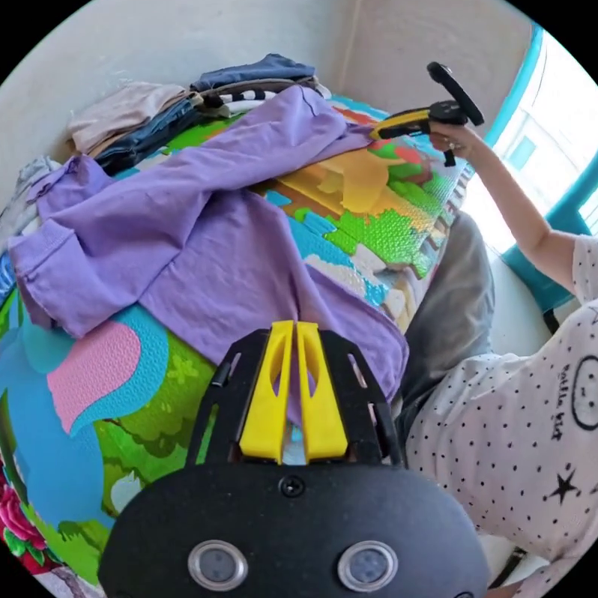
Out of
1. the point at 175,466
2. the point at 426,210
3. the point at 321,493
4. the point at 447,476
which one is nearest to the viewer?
the point at 321,493

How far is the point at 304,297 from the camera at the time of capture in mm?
250

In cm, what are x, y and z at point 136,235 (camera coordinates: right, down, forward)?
(-23.9, -10.0, 25.4)

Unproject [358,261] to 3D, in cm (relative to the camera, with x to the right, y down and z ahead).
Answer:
(8.8, -5.6, 30.4)

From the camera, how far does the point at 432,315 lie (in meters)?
0.516

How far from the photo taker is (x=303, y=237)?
1.035 feet

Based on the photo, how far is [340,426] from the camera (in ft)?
0.207

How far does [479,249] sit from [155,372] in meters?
0.758

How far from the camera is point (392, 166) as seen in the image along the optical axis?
44.7cm

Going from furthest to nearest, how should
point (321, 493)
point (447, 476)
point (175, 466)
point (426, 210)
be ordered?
point (426, 210)
point (447, 476)
point (175, 466)
point (321, 493)

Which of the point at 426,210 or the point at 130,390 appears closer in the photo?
the point at 130,390

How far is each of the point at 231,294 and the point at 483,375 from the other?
0.526 m

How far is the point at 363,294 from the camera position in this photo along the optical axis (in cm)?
28.0

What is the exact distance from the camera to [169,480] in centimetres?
3.8

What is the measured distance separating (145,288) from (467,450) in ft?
1.886

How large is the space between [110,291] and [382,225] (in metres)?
0.442

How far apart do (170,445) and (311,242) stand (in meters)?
0.331

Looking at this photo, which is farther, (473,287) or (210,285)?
(473,287)

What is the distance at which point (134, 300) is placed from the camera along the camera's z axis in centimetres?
24.6

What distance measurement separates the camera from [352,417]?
0.066 m

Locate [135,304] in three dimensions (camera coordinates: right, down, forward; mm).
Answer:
(-237, 3, 252)

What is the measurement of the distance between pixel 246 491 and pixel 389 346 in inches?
9.60

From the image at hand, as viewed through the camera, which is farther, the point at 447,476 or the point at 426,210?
the point at 426,210
